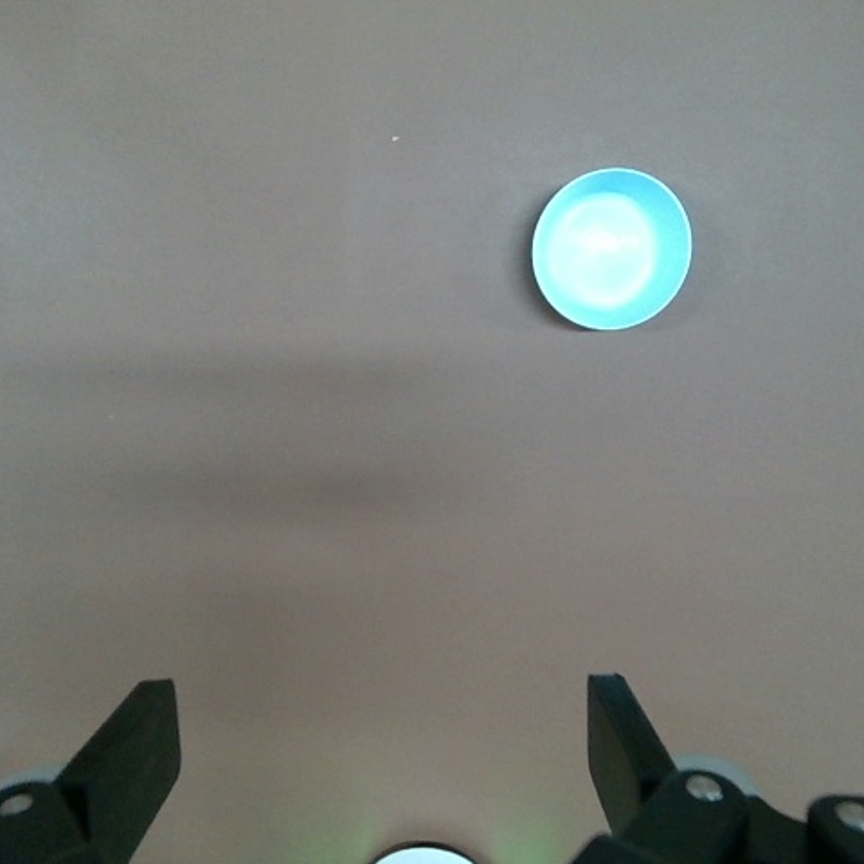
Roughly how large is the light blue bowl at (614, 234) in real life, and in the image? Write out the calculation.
Real size ≈ 12.3 cm
Opposite edges: (612, 170), (612, 328)
Apparent size = 328 − 170 = 158 px
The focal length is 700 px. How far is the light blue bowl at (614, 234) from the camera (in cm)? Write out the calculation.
Distance from the camera = focal length × real size ÷ apparent size = 700 × 12.3 ÷ 158 = 54.5 cm
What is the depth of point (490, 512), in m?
0.625
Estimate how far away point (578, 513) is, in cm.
62.1
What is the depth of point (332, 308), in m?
0.593
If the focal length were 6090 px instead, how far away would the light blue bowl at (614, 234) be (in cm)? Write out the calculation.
Distance from the camera = focal length × real size ÷ apparent size = 6090 × 12.3 ÷ 158 = 474.1 cm
